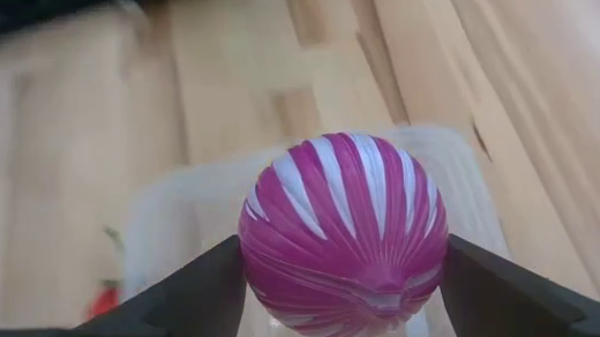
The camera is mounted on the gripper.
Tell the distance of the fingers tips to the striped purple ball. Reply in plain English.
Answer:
Distance is 2.7 cm.
